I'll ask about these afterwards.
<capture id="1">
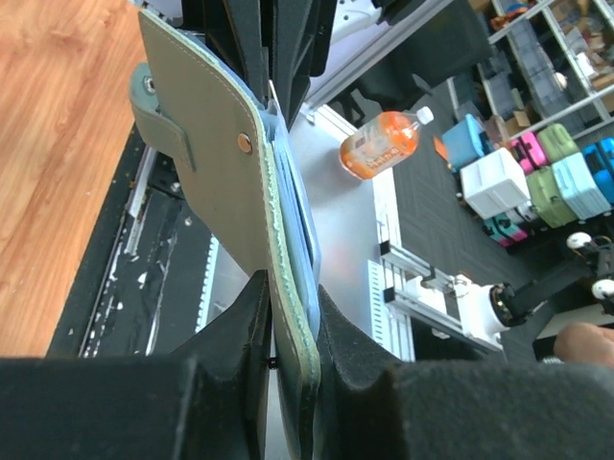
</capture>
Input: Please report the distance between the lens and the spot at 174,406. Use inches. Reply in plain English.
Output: About 1.2 in.
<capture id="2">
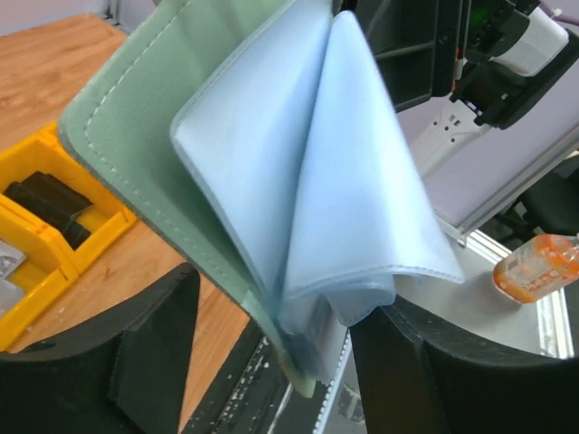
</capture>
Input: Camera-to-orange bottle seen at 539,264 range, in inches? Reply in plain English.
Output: That's 31.3 in.
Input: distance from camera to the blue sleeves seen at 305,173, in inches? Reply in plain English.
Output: 4.3 in, roughly.
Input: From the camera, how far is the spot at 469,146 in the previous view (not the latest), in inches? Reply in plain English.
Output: Roughly 160.4 in from the viewpoint.
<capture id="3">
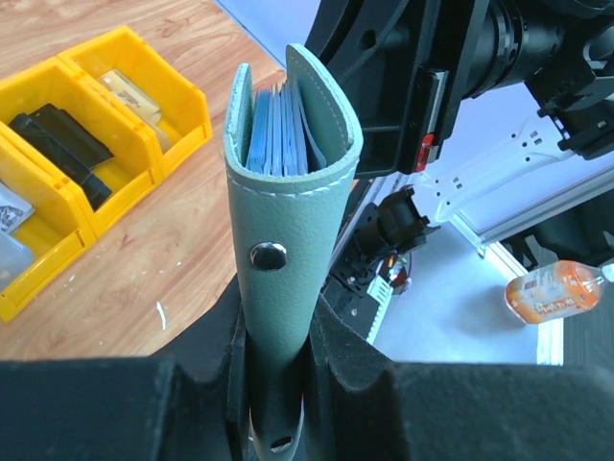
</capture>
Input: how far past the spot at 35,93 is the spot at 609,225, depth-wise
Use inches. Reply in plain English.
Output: Around 69.7 in, I think.
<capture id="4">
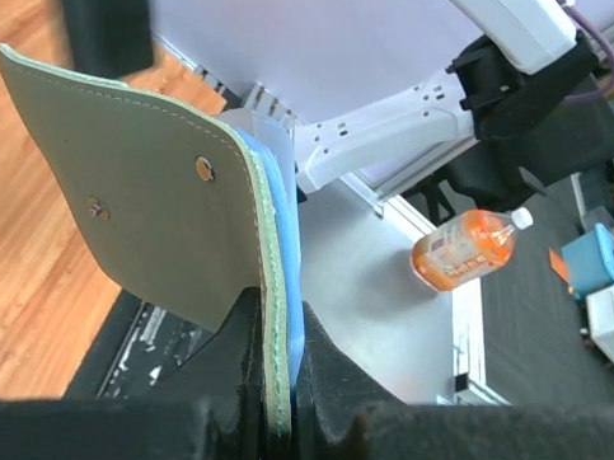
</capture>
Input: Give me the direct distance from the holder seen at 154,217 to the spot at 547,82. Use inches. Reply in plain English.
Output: roughly 17.9 in
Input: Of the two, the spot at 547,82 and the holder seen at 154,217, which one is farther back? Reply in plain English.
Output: The spot at 547,82 is deeper.
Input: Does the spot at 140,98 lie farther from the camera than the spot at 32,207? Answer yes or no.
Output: No
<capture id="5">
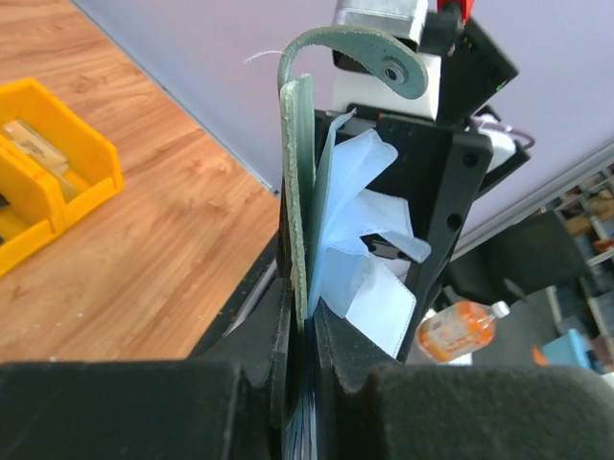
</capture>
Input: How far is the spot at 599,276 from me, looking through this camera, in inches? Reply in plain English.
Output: It's roughly 185.9 in from the lens.
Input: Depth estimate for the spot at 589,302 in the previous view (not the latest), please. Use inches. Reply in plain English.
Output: 151.9 in from the camera.
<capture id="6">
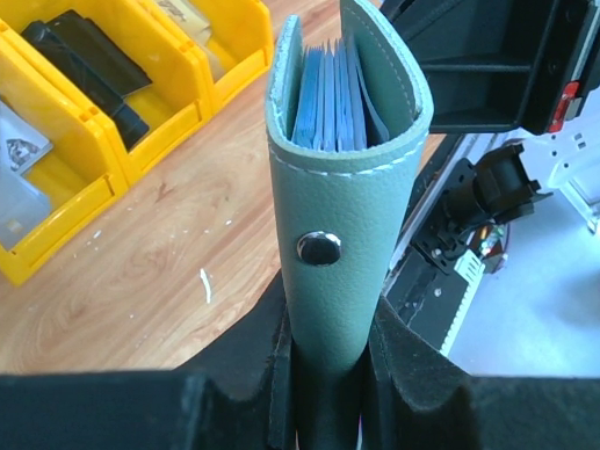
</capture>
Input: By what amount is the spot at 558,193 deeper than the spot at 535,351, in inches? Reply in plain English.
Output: 6.8 in more distance.
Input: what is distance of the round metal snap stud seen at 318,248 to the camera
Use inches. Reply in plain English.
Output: 2.9 in, roughly.
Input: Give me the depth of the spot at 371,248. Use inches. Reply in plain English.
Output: 3.0 in from the camera.
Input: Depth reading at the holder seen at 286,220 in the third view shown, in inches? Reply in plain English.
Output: Looks like 2.7 in.
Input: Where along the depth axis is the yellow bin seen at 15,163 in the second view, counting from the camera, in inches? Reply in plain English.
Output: About 20.3 in from the camera.
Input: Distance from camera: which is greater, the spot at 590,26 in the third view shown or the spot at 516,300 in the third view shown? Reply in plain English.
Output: Looks like the spot at 516,300 in the third view shown.
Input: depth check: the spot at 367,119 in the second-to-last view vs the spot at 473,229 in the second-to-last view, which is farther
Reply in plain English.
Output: The spot at 473,229 in the second-to-last view is further away.
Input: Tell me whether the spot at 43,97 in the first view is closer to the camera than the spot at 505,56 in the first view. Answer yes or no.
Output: Yes
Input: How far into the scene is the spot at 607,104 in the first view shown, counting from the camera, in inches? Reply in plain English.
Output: Approximately 160.3 in.
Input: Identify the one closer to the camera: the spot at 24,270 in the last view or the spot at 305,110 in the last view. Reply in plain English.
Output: The spot at 305,110 in the last view is nearer.
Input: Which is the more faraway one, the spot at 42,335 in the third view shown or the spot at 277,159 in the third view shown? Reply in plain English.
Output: That would be the spot at 42,335 in the third view shown.
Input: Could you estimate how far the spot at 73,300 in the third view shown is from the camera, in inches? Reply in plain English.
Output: It's 16.9 in away.
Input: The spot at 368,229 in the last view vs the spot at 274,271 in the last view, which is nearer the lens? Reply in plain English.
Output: That's the spot at 368,229 in the last view.
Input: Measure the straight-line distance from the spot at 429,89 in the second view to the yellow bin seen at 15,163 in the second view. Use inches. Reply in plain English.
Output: Somewhere around 21.7 in.
